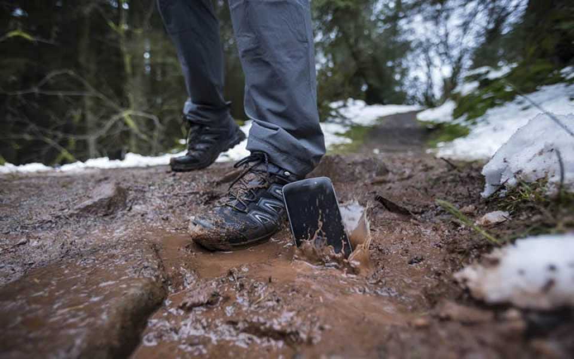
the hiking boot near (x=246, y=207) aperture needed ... 0.108 meters
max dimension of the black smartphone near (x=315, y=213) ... 0.144 meters
